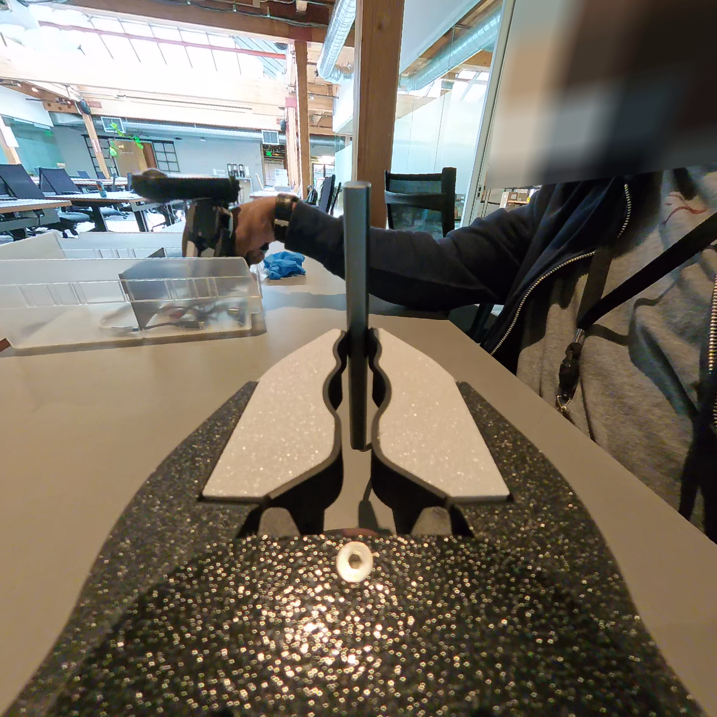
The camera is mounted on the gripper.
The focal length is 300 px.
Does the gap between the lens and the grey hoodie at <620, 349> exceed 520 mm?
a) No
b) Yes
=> a)
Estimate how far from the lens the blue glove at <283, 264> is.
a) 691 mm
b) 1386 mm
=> a)
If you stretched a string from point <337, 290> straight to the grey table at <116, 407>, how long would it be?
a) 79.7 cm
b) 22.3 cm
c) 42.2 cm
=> c)
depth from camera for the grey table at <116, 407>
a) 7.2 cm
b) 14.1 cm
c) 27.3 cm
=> c)
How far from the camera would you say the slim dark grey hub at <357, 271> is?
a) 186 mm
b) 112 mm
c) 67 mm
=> b)
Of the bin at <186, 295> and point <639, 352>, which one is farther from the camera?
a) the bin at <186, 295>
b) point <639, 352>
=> a)
